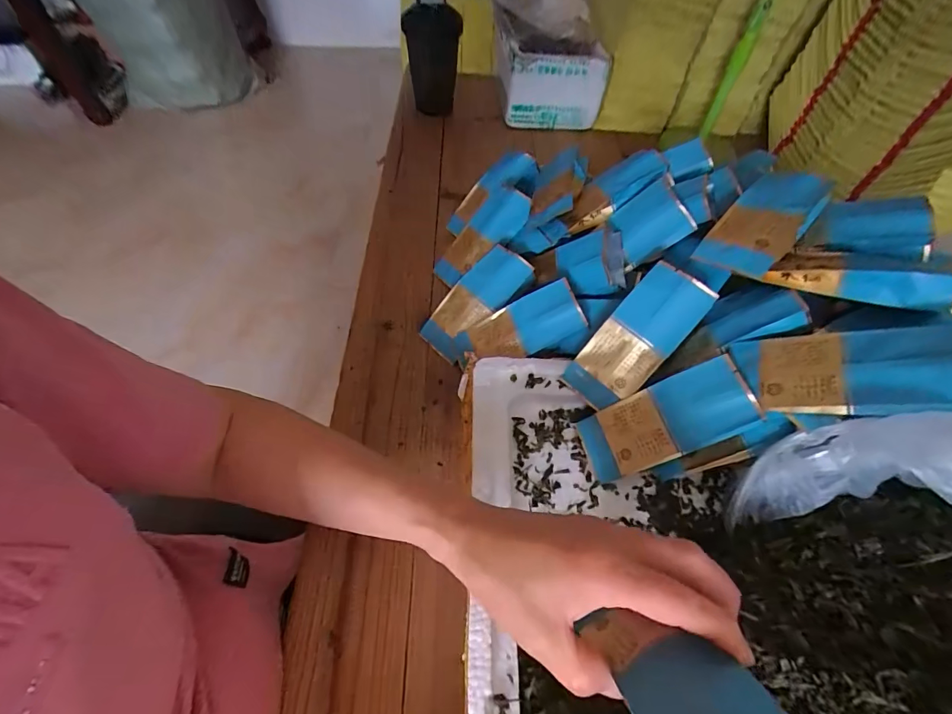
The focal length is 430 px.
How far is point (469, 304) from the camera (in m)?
0.43
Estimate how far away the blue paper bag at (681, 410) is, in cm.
33.6
